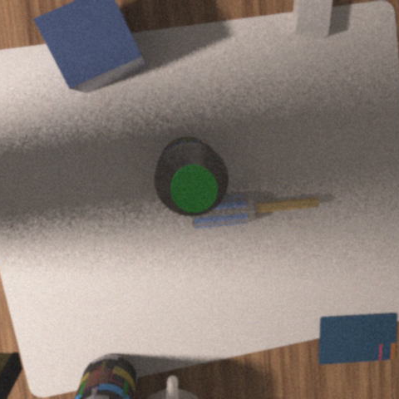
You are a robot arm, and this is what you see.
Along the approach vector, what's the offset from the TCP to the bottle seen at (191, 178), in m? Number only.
0.225
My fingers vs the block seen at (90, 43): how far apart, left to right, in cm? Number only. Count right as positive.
-12.1
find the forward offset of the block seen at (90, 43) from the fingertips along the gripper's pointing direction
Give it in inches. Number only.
12.8
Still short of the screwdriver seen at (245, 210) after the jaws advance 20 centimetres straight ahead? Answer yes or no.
yes
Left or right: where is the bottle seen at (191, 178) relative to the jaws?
left
